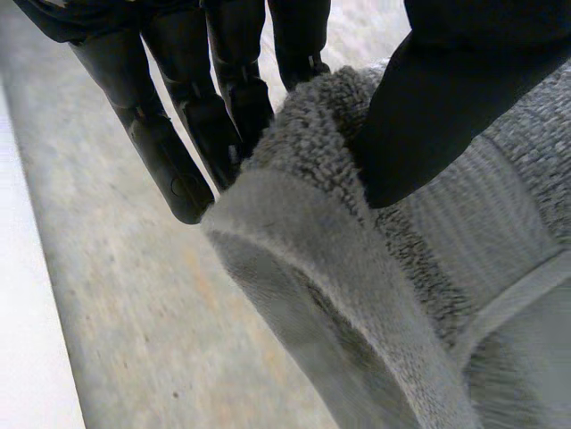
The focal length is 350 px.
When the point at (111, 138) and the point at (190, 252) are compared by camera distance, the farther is the point at (111, 138).
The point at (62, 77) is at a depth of 0.780 meters.
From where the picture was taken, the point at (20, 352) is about 0.512 meters away.
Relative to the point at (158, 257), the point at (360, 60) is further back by 0.156 meters.
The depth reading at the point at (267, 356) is 0.497 meters.
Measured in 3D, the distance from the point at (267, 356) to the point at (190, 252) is 0.206 meters.
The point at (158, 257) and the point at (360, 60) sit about 0.561 meters from each other.
